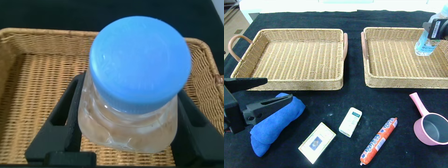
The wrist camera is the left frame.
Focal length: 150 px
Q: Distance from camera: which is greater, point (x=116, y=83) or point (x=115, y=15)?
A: Point (x=115, y=15).
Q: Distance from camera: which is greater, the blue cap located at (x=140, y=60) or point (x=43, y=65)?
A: Point (x=43, y=65).
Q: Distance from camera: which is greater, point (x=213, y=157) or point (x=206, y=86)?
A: Point (x=206, y=86).
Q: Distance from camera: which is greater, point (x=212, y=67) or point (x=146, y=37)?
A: Point (x=212, y=67).
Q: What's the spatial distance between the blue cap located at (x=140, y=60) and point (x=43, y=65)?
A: Roughly 11.7 inches.
